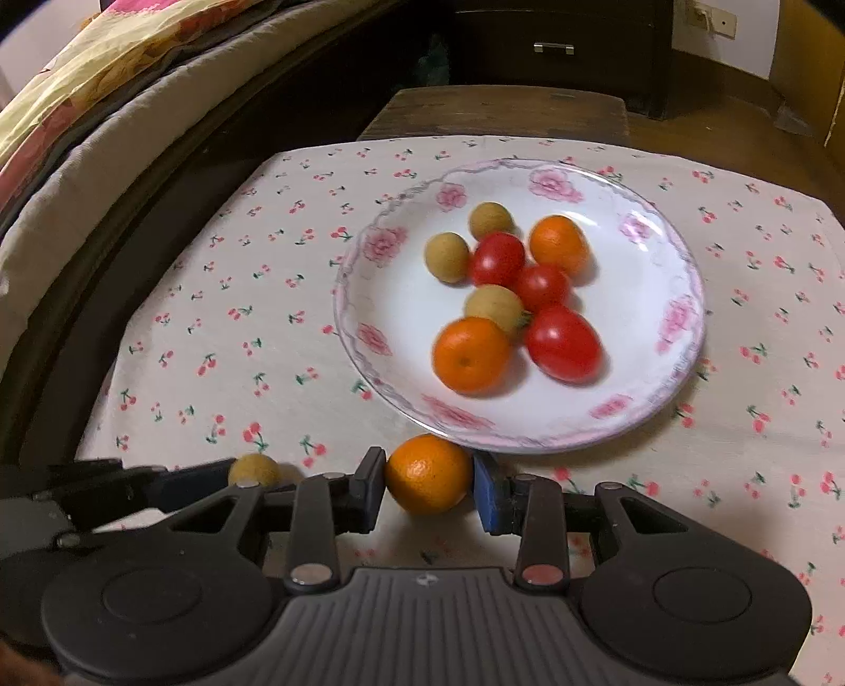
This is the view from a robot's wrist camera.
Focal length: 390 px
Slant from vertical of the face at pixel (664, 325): 42 degrees
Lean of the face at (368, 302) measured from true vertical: 42 degrees
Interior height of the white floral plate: 1.3 inches
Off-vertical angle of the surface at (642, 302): 64 degrees
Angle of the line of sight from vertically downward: 34 degrees
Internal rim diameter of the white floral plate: 7.2 inches
